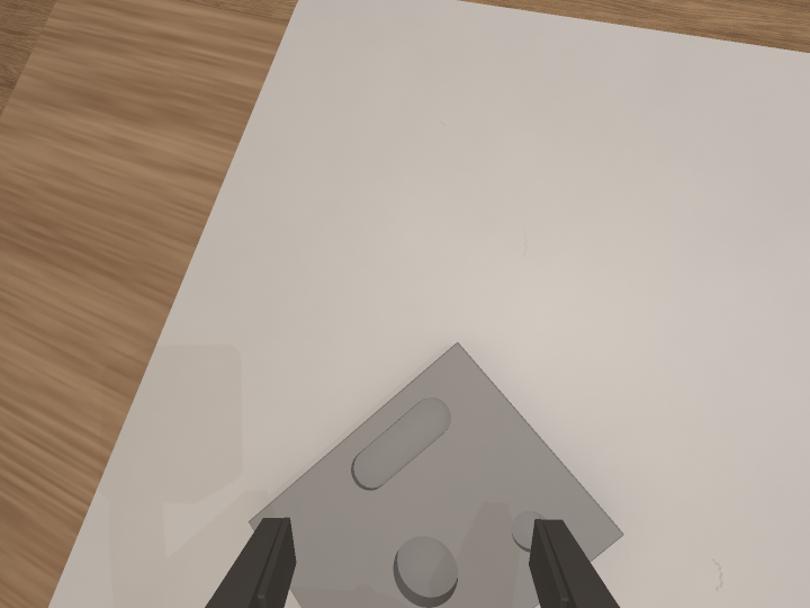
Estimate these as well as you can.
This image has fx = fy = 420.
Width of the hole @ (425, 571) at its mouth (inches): 0.8
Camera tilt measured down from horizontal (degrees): 76
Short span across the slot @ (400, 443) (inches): 0.5
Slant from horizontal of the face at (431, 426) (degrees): 0
